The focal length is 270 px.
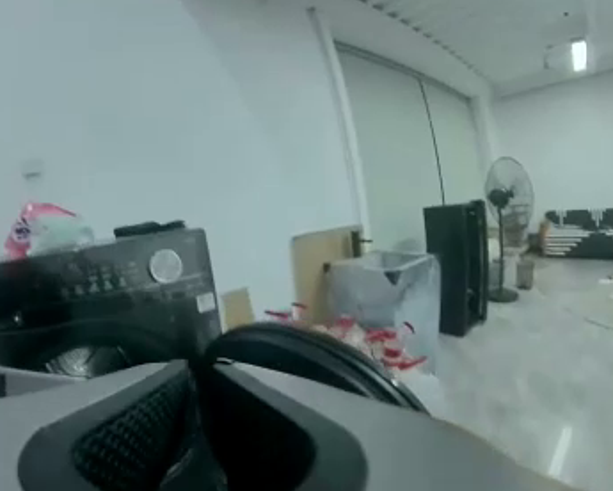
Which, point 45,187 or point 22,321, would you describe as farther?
point 45,187

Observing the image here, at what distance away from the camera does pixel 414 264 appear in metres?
1.566

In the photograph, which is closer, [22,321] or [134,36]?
[22,321]

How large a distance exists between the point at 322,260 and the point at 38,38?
6.996 feet

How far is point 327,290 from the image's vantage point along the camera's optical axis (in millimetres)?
1840

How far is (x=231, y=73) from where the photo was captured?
4.606ft

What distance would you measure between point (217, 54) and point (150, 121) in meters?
0.637

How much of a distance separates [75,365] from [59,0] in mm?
1826

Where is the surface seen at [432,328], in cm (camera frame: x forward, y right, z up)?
(176.8, 82.5, -51.7)

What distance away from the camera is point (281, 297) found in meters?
1.676

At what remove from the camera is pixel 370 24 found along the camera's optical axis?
2.310m

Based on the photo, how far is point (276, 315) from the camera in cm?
121.3

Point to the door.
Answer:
(327, 362)

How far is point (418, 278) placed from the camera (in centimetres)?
159.8

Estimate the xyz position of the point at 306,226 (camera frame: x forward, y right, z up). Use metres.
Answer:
(1.786, 0.002, 0.119)

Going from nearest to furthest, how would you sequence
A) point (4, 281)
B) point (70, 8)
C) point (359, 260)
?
point (4, 281) < point (70, 8) < point (359, 260)

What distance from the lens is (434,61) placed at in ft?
10.660

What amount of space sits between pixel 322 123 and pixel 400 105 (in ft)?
5.217
